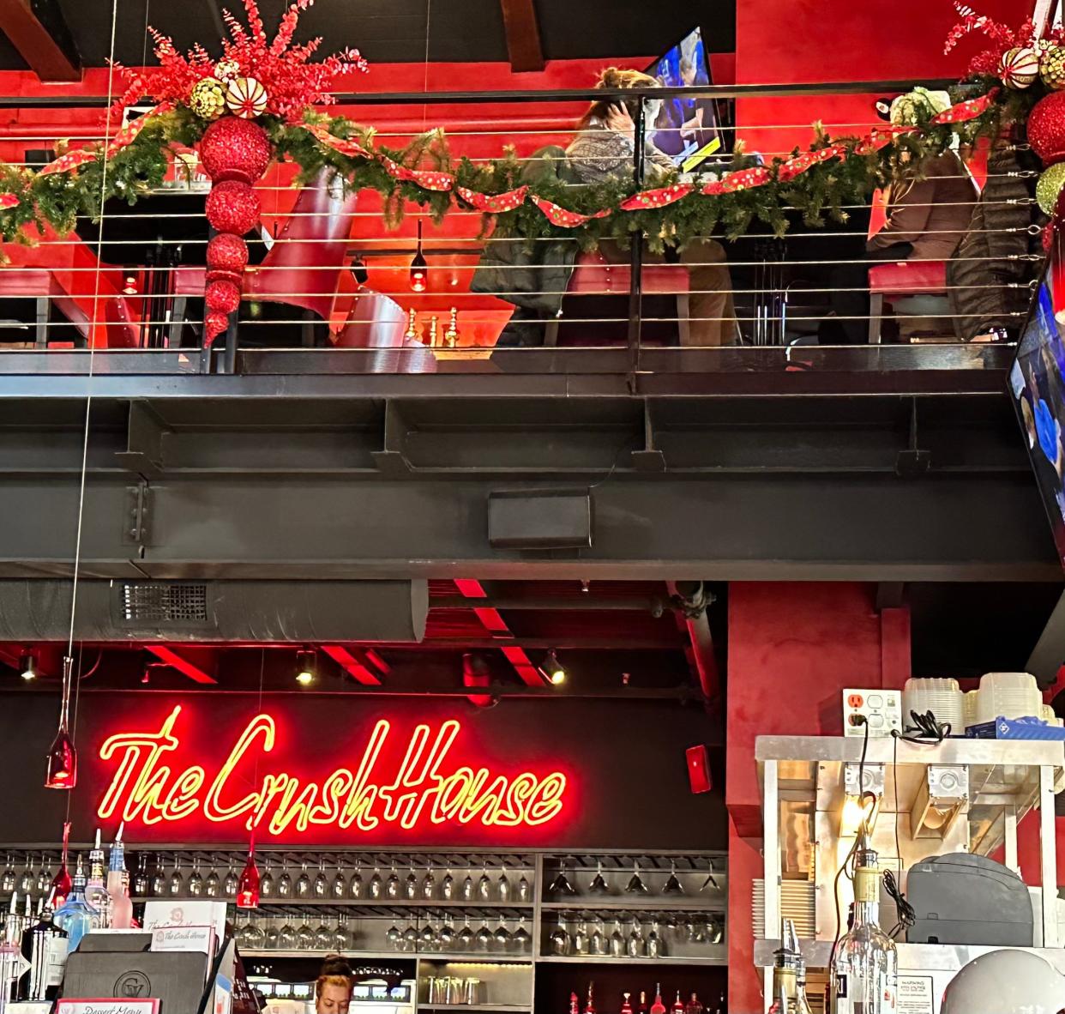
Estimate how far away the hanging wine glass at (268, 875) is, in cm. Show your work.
Edges: (266, 856), (268, 898)
Actual size ≈ 29.8 cm
Apparent size = √((268 − 266)² + (898 − 856)²) = 42 px
Focal length ≈ 1570 px
Distance = focal length × actual size / apparent size = 1570 × 29.8 / 42 = 1114.0 cm
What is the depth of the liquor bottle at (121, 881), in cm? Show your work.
Edges: (118, 826), (127, 929)
Actual size ≈ 34.6 cm
Apparent size = √((127 − 118)² + (929 − 826)²) = 103 px
Distance = focal length × actual size / apparent size = 1570 × 34.6 / 103 = 527.4 cm
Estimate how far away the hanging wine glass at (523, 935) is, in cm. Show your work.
Edges: (521, 916), (521, 954)
Actual size ≈ 26.4 cm
Apparent size = 954 − 916 = 38 px
Distance = focal length × actual size / apparent size = 1570 × 26.4 / 38 = 1090.7 cm
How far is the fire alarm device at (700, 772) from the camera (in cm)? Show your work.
Edges: (695, 745), (702, 794)
Actual size ≈ 33.9 cm
Apparent size = √((702 − 695)² + (794 − 745)²) = 49 px
Distance = focal length × actual size / apparent size = 1570 × 33.9 / 49 = 1086.2 cm
